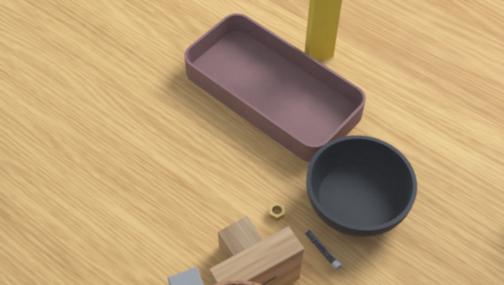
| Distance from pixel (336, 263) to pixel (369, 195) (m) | 0.072 |
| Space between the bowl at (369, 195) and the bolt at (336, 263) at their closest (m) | 0.013 |
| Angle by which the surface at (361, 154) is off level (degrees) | 64 |
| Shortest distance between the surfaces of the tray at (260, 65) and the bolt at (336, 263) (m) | 0.070 |
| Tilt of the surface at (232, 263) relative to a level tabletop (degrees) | 0 |
